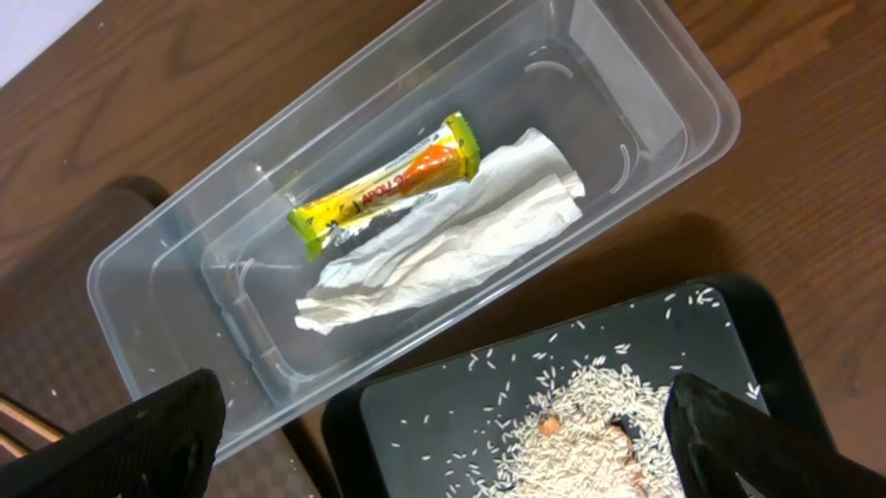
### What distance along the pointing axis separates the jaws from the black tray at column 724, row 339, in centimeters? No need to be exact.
around 15 cm

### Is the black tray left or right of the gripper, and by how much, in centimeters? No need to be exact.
17 cm right

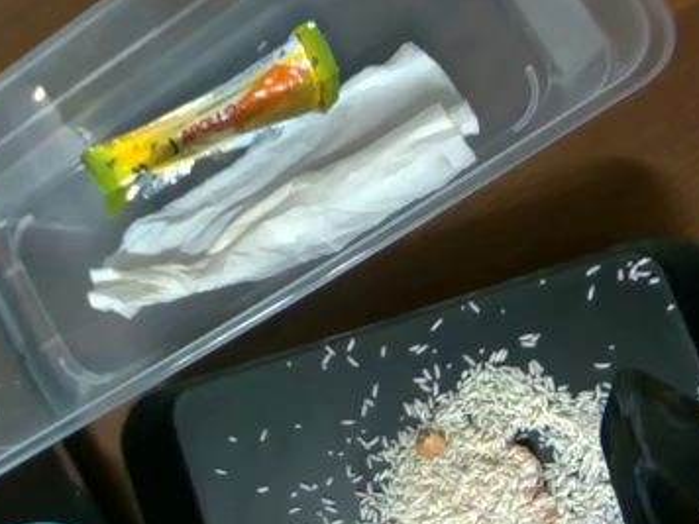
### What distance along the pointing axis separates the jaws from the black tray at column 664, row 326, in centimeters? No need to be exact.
around 16 cm

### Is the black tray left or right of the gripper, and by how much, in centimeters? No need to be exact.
17 cm right

